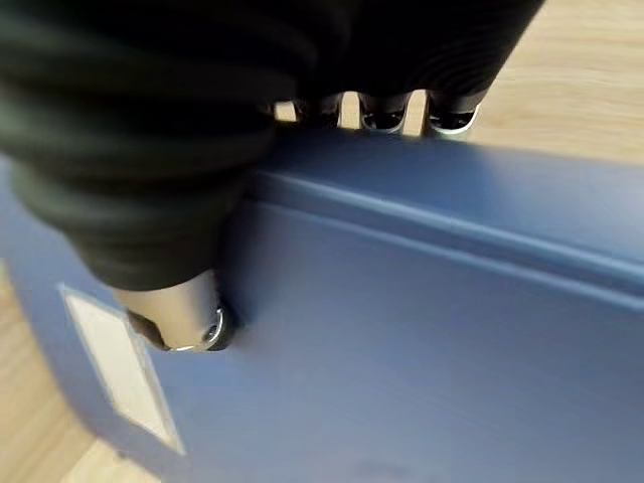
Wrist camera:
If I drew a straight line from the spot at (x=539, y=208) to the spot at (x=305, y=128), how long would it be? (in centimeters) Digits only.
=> 6.1
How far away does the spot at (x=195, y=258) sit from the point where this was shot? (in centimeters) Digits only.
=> 7.4
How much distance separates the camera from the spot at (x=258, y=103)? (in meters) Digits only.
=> 0.062
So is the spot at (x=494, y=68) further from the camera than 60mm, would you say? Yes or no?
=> Yes.
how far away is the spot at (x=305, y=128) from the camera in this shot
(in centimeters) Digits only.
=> 9.2
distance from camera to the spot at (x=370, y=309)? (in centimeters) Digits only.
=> 8.0
